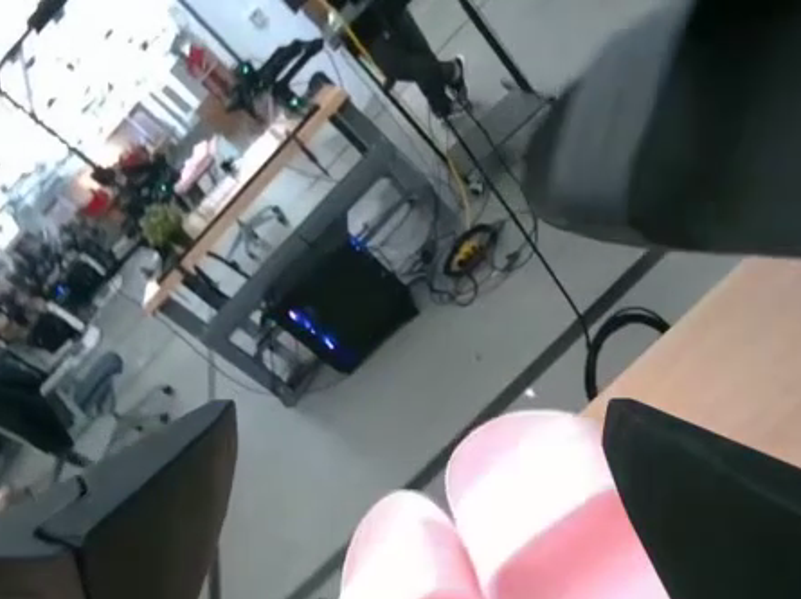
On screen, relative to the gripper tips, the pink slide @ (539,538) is lower.
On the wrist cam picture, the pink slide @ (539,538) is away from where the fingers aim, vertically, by 11.4 cm down.
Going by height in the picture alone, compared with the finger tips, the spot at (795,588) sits lower.
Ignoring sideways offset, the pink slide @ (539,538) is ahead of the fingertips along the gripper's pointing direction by 10.7 cm.
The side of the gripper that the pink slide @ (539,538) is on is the right.
